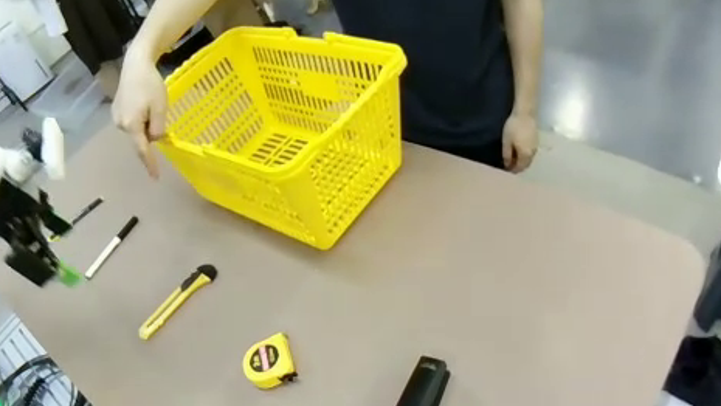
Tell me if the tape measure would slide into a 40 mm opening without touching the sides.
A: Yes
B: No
B
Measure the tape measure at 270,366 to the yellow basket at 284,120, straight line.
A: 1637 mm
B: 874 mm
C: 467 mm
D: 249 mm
C
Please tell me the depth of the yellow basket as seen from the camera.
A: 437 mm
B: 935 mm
B
